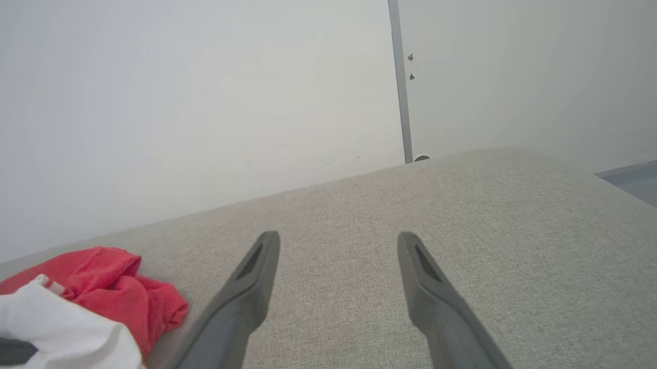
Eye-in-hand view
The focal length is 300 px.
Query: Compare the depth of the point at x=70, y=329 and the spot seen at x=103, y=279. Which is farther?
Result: spot seen at x=103, y=279
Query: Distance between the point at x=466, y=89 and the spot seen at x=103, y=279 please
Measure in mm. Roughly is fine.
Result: 705
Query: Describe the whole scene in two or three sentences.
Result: Two dark grey gripper fingers reach over a wide surface covered in grey, textured material. Crumpled red and white cloth lies at the lower left. Behind the surface is a plain whitish backdrop, split by a narrow grey vertical strip.
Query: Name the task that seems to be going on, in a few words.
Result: Probably handling cloth items
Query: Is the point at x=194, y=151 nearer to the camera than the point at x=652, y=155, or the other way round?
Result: point at x=194, y=151
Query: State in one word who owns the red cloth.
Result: Unknown
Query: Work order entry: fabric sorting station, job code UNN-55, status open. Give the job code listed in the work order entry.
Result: UNN-55
